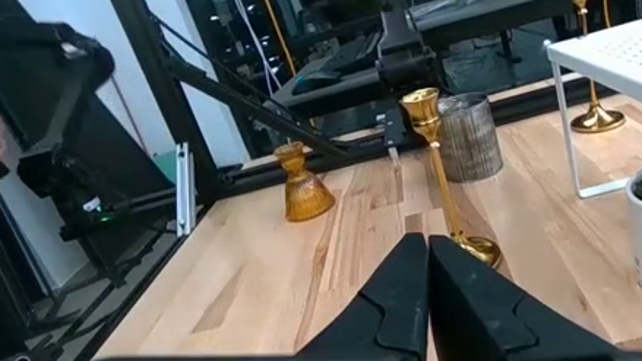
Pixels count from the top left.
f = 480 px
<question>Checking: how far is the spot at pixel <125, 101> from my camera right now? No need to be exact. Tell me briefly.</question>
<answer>About 3498 millimetres from the camera.</answer>
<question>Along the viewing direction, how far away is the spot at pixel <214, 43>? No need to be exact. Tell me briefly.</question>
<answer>3708 millimetres.</answer>
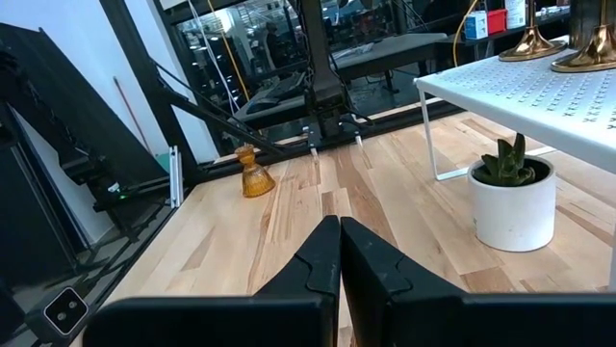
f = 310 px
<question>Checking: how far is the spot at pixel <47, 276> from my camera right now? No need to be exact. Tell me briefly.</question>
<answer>About 2369 millimetres from the camera.</answer>
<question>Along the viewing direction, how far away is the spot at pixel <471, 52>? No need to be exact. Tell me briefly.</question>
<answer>2722 millimetres.</answer>
